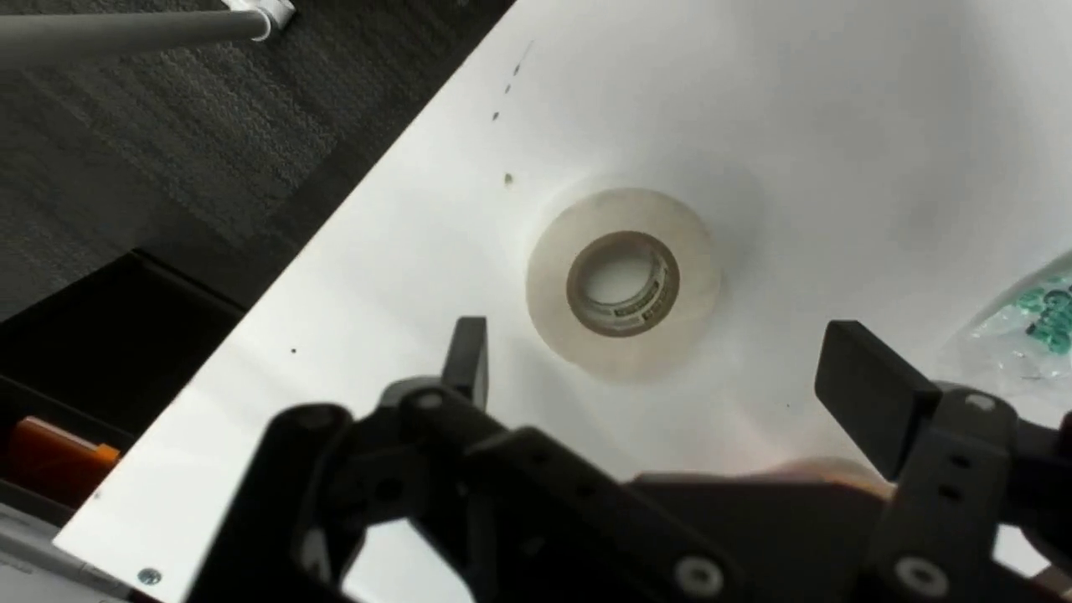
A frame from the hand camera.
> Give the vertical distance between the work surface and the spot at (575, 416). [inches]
0.0
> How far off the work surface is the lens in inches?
6.9
